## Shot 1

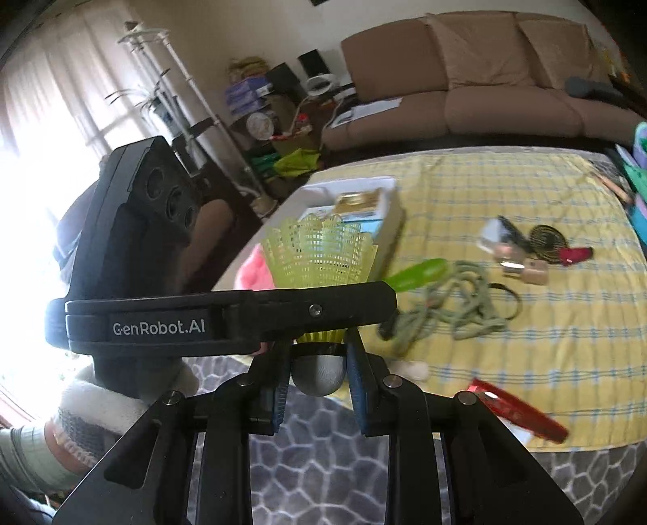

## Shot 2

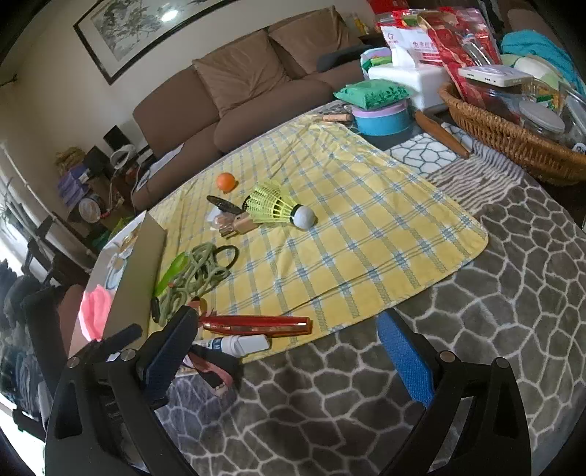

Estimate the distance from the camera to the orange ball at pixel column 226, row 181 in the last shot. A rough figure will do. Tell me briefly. 43 centimetres, roughly.
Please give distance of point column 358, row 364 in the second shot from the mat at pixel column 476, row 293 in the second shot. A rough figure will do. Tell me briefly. Straight line: 12 centimetres.
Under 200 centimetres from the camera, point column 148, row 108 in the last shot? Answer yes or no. yes
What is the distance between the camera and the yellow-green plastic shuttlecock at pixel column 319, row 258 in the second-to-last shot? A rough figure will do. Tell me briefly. 13 centimetres, roughly.
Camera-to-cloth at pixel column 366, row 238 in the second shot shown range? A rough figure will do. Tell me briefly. I'd say 22 centimetres.
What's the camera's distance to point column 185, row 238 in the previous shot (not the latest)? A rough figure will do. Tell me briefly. 15 centimetres or so.
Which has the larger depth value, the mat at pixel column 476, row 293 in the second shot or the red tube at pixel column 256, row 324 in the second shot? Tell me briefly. Farther: the red tube
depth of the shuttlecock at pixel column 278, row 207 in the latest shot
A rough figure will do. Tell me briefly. About 28 centimetres.
